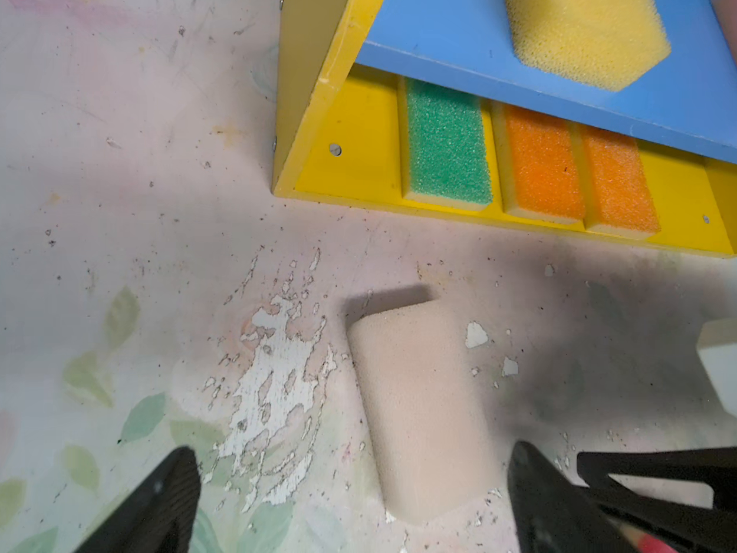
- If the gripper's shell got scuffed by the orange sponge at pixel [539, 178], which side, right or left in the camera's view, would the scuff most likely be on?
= right
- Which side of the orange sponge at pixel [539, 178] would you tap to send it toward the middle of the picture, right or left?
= right
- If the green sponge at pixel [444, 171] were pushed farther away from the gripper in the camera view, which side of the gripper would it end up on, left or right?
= right
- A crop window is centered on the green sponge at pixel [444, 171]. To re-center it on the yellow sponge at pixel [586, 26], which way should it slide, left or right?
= right
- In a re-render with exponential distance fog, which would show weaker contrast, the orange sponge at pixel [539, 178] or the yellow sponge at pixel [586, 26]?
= the orange sponge
